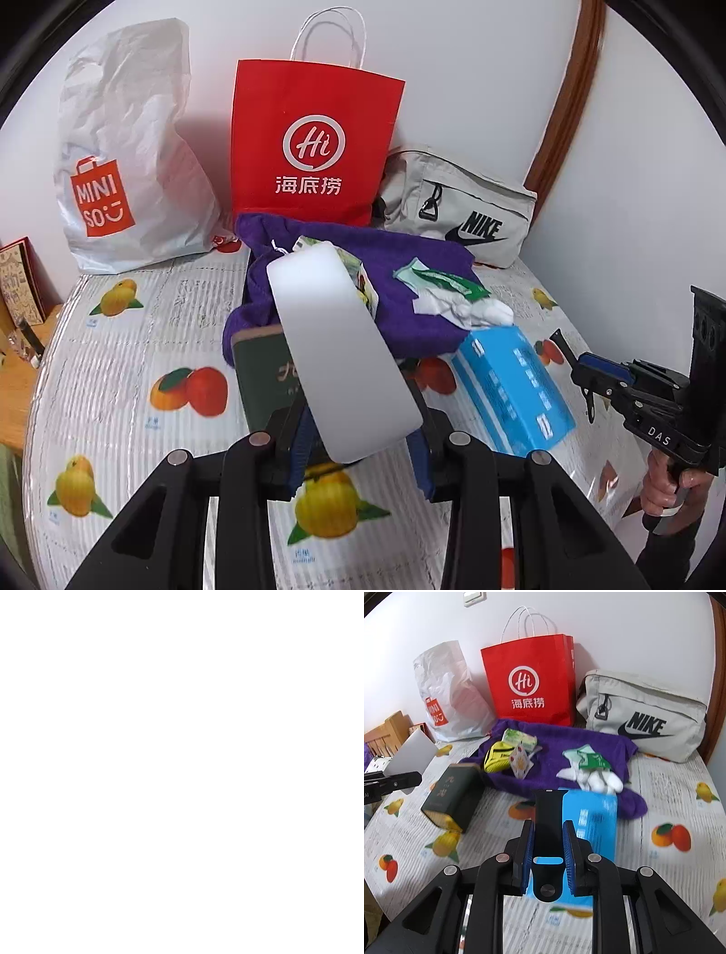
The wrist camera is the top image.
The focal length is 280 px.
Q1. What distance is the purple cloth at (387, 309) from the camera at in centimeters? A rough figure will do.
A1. 35 cm.

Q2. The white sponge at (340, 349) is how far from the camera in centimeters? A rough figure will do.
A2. 10 cm.

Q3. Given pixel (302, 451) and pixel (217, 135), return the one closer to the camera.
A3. Pixel (302, 451).

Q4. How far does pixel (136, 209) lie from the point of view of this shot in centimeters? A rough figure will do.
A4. 23 cm.

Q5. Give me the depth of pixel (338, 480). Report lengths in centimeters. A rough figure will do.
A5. 21 cm.

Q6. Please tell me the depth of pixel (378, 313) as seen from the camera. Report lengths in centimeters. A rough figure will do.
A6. 34 cm.

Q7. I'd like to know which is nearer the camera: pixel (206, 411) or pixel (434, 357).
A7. Pixel (206, 411).

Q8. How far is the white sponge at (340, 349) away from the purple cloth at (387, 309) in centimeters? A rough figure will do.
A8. 26 cm.

